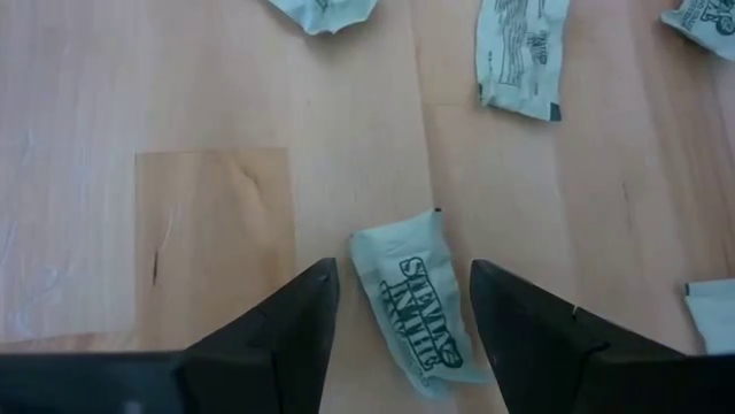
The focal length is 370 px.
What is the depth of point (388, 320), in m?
0.104
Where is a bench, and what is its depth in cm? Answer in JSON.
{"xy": [208, 173], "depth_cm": 10.6}
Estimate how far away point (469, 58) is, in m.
0.126
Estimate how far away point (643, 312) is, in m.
0.125
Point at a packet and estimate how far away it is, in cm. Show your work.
Location: (414, 316)
Opposite edges: (377, 321), (459, 296)
Span in pixels = sqrt((459 - 377)**2 + (321 - 296)**2) = 86 px
Real span ~ 2.4 cm
Depth = focal length * real span / span in pixels = 370 * 2.4 / 86 = 10.3 cm
